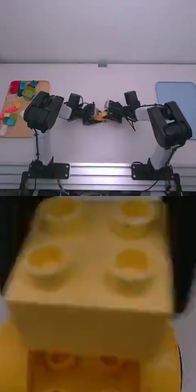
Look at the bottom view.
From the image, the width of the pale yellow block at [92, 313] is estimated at 3.5 cm.
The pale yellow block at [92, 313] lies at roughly 6.1 cm from the camera.
